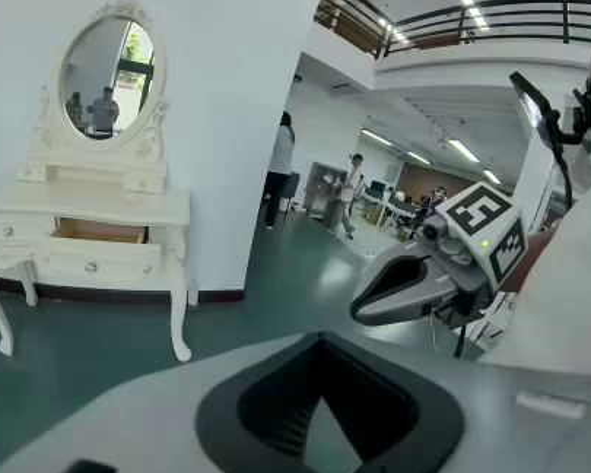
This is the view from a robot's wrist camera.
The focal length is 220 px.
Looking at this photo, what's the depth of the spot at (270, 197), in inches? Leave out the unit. 114.4
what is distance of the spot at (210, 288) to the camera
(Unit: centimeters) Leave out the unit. 144.5
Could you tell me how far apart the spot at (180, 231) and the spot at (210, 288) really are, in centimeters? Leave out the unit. 77.2
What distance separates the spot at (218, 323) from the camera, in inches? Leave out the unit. 52.6
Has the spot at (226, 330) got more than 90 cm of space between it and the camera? yes
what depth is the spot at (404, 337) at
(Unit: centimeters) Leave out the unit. 172.1
